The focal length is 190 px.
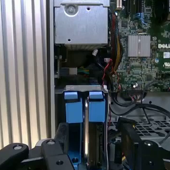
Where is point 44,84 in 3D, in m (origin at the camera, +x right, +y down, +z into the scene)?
(-0.085, -0.001, 0.396)

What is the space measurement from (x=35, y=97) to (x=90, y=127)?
0.614ft

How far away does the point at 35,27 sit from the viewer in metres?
0.38

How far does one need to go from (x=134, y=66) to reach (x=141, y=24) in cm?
8.4

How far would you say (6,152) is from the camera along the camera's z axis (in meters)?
0.10

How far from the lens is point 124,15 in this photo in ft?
1.19

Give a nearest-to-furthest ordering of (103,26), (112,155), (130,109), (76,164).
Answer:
(103,26), (76,164), (112,155), (130,109)

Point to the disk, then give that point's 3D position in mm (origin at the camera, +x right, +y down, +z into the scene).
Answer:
(96, 109), at (15, 31, 242)

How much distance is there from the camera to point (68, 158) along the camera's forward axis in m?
0.09

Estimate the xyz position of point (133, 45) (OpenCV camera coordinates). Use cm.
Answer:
(9.4, -7.7, 36.5)

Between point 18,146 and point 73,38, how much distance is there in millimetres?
146

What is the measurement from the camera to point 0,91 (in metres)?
0.39

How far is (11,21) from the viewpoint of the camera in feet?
1.23

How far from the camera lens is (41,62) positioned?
389mm

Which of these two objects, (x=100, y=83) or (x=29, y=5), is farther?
(x=29, y=5)

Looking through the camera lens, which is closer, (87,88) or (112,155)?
(87,88)

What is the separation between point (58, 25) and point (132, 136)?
0.495 feet

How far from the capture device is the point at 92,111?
0.794 ft
